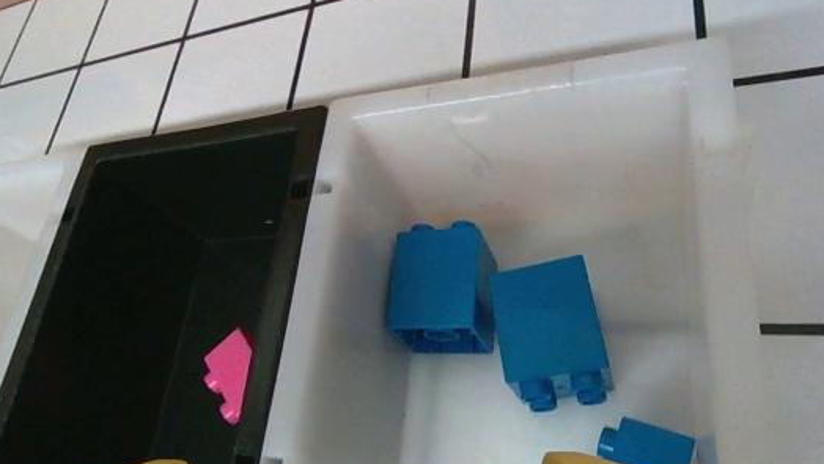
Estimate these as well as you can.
[request] To crop this photo so the blue brick at (648,447) stays in but the blue lego at (441,269) is cut off, which side should I trim from, left or right?
[reply] left
[request] Which side of the blue lego at (441,269) would I tap, left or right as seen in the image, to move it closer to the blue brick at (648,447)?
[reply] left
[request] Which way, left or right, should the black bin at (176,247) be pushed, as seen from the camera, to bring it to the middle of the picture?
[reply] right
